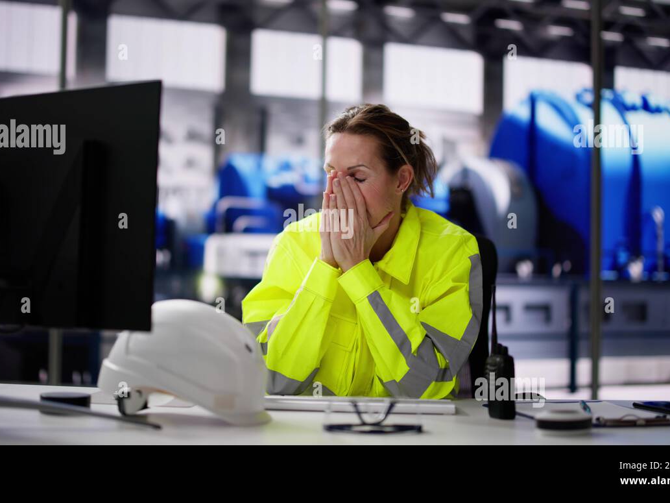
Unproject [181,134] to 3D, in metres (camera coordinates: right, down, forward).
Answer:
(-0.92, -0.71, 4.11)

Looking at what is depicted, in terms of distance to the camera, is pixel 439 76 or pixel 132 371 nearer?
pixel 132 371

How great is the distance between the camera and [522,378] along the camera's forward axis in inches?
150

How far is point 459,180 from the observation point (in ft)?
13.7

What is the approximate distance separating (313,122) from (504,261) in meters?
1.37

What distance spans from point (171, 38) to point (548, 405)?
3220 mm

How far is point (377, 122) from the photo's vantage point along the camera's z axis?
1.98 m

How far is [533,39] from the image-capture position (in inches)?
164

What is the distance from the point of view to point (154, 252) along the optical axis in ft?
3.57

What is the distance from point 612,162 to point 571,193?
0.94ft

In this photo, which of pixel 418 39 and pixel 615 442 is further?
pixel 418 39

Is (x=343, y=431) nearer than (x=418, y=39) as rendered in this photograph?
Yes

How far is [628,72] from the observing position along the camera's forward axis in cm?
412

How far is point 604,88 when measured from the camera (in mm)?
4083

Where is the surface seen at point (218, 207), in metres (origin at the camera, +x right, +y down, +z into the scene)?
(-0.70, -0.27, 4.11)

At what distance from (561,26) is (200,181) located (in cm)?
236

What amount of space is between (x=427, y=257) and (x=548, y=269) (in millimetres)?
2335

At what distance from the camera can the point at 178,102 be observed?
4049mm

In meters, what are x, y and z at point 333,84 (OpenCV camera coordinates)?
(-0.01, -0.98, 4.00)

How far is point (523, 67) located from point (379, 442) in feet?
11.6

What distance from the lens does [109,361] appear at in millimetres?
1207

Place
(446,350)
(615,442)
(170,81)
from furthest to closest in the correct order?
(170,81) > (446,350) > (615,442)

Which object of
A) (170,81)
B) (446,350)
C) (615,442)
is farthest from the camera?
(170,81)
